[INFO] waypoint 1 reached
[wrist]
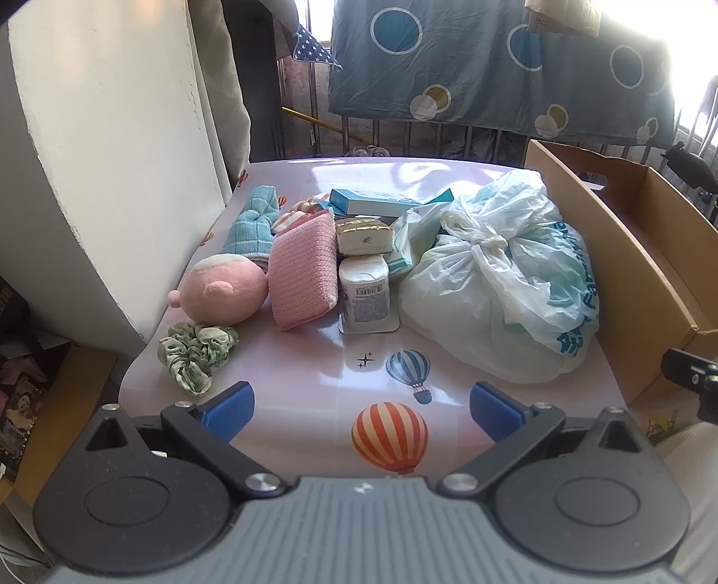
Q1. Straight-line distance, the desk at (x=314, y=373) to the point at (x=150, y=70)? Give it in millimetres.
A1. 394

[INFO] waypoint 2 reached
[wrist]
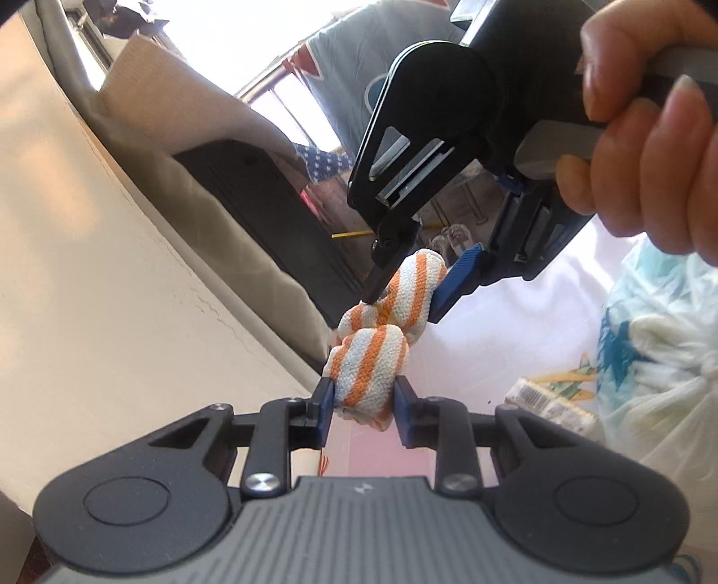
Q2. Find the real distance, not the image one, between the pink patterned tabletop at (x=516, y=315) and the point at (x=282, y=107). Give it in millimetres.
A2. 1325

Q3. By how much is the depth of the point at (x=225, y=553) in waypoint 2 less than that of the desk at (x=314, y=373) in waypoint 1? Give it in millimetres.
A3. 247

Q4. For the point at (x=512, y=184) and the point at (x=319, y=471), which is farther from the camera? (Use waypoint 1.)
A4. point at (x=512, y=184)

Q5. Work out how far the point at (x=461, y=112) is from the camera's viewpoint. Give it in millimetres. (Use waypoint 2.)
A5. 111

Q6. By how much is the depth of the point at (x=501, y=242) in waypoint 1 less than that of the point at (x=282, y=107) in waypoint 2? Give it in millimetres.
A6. 942

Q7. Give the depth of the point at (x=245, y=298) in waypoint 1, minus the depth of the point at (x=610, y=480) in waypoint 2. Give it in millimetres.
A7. 257

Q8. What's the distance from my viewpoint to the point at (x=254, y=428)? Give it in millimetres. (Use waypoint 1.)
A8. 250

